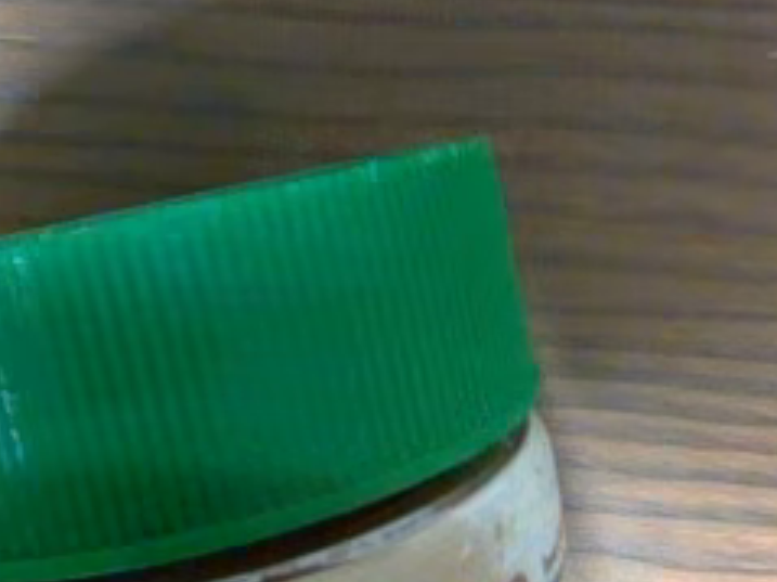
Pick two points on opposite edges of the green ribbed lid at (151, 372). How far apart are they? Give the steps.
Real size ≈ 2.2 cm
Opposite edges: (118, 212), (190, 552)
Size in pixels = √((190 - 118)² + (552 - 212)²) = 348 px
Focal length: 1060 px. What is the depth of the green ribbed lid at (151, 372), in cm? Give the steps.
Depth = focal length × real size / size in pixels = 1060 × 2.2 / 348 = 6.7 cm
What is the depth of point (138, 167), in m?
0.13
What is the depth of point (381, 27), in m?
0.12
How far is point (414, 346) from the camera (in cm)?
7.1
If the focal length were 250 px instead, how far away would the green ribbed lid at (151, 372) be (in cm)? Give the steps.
Depth = focal length × real size / size in pixels = 250 × 2.2 / 348 = 1.6 cm
